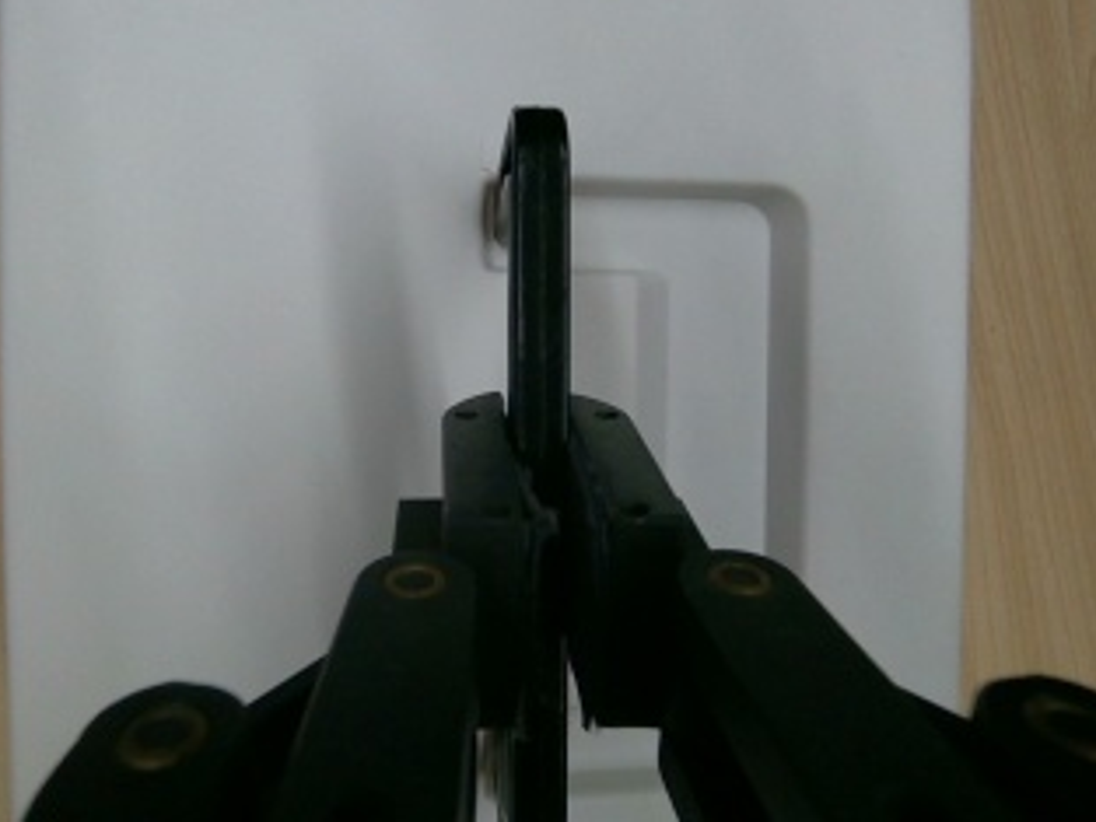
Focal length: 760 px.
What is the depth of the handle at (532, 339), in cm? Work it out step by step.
True size ≈ 4.3 cm
Edge pixels: (532, 110), (532, 470)
Size in pixels = 470 - 110 = 360 px
Depth = focal length · true size / size in pixels = 760 · 4.3 / 360 = 9.1 cm
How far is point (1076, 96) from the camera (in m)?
0.34
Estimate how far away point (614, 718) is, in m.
0.08
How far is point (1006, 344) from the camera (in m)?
0.33
